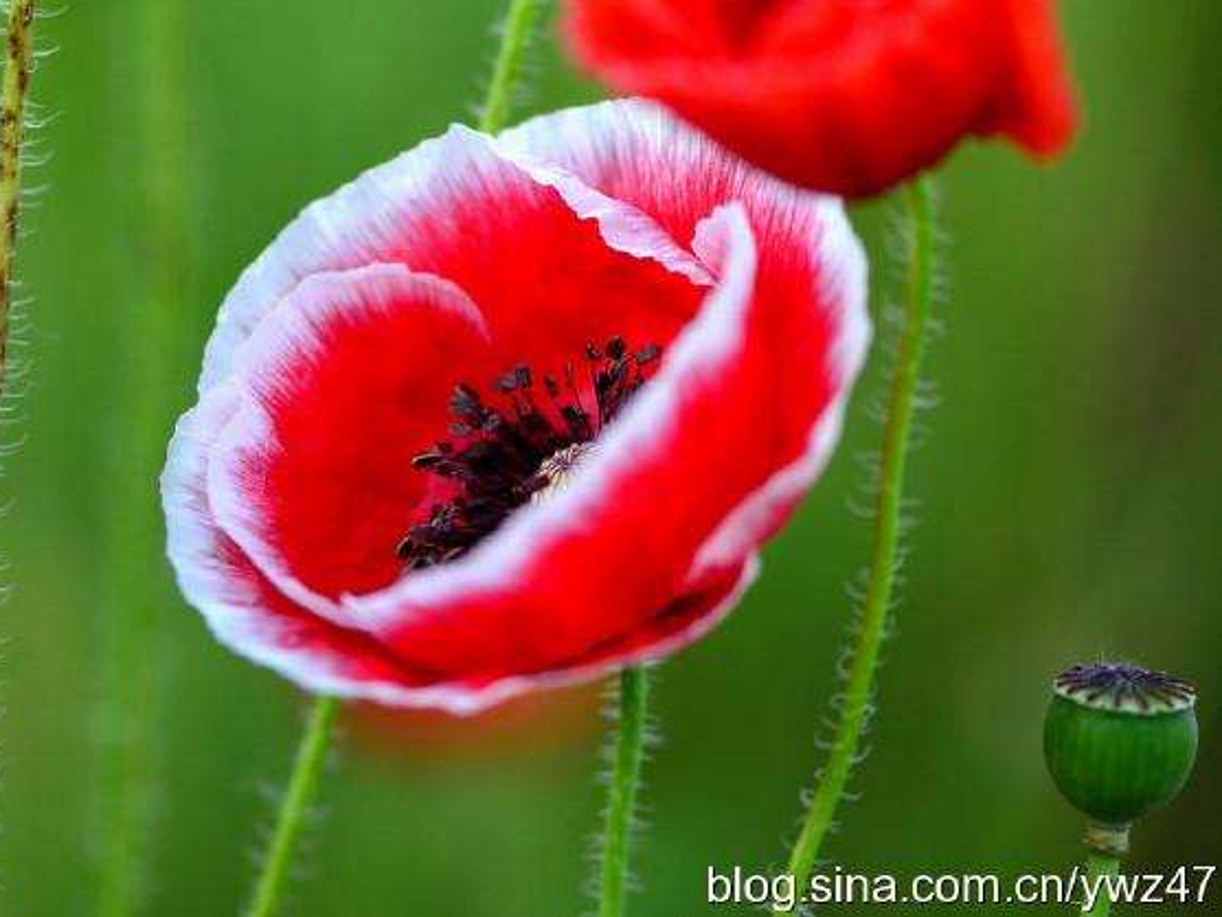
The camera is separated from the poppy seed pod crown at (1119, 740) by thirty-one centimetres.
Checking the point at (597, 288) against the point at (652, 571), the farther from the camera turns out to be the point at (597, 288).
The camera sees the point at (327, 433) at a depth of thirty-five centimetres.
